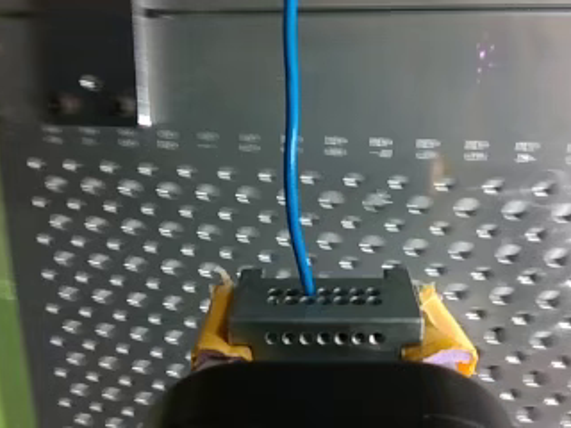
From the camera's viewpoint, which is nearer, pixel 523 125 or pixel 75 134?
pixel 523 125

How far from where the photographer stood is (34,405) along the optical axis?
0.323 metres

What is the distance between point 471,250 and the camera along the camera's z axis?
23.6cm

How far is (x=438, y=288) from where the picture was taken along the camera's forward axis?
0.244 m

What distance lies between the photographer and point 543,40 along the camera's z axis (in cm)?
20.7

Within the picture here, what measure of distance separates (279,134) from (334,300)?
5.55 inches

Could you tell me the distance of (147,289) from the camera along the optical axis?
28.2 cm

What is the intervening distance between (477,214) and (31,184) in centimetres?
21.9

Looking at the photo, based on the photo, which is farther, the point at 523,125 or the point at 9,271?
the point at 9,271

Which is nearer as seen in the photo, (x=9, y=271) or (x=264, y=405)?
(x=264, y=405)

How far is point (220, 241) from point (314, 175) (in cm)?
5.8

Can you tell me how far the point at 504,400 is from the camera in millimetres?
251

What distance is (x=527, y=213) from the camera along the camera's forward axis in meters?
0.226

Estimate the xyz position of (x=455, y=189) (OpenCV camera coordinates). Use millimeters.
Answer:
(74, -11, 231)

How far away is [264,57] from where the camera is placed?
235 mm

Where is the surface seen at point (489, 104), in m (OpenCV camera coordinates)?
(0.084, -0.045, 0.218)

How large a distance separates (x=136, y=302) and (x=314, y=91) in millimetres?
144

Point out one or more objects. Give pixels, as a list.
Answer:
- blue cable (291, 152)
